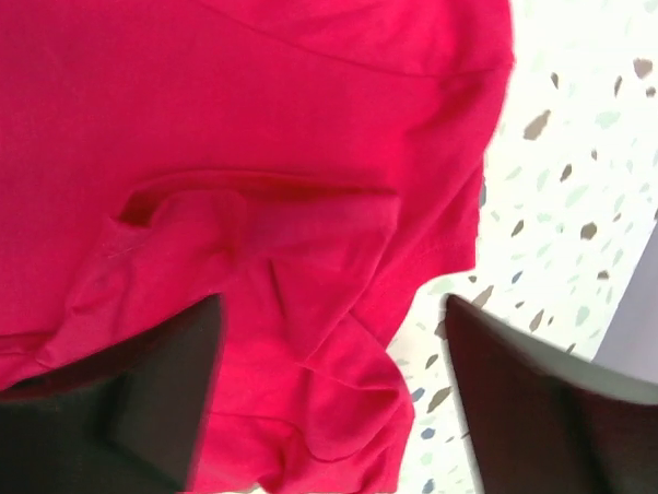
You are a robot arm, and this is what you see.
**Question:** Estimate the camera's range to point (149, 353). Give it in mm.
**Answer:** Approximately 92 millimeters

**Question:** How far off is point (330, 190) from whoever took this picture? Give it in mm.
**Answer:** Approximately 209 millimeters

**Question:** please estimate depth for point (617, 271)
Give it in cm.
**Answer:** Approximately 36.0 centimeters

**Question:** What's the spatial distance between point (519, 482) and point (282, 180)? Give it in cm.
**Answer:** Approximately 15.2 centimeters

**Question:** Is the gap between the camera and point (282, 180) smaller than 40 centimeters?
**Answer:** Yes

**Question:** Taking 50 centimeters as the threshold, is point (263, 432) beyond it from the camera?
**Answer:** No

